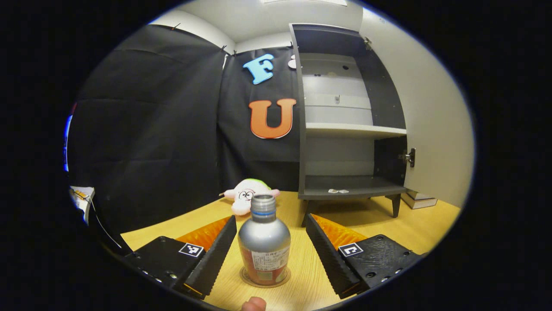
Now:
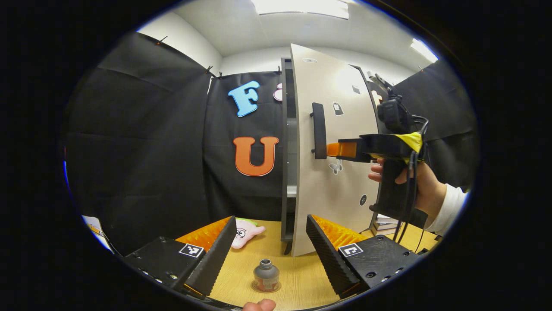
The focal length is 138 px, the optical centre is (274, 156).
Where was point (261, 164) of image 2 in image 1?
[279, 125]
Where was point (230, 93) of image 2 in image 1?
[245, 65]
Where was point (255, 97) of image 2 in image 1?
[270, 67]
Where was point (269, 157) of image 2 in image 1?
[287, 118]
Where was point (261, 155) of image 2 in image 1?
[278, 116]
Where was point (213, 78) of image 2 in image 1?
[227, 56]
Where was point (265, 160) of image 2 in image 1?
[282, 121]
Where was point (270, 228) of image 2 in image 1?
[285, 198]
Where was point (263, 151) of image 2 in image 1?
[280, 113]
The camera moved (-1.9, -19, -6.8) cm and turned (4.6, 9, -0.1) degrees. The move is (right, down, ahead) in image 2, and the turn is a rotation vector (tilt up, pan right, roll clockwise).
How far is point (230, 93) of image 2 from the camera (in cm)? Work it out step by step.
In image 1: (245, 65)
Lens distortion: too large to triangulate
Estimated depth ≈ 94.5 cm
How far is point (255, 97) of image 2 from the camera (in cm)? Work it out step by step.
In image 1: (270, 67)
Lens distortion: too large to triangulate
Estimated depth ≈ 93.7 cm
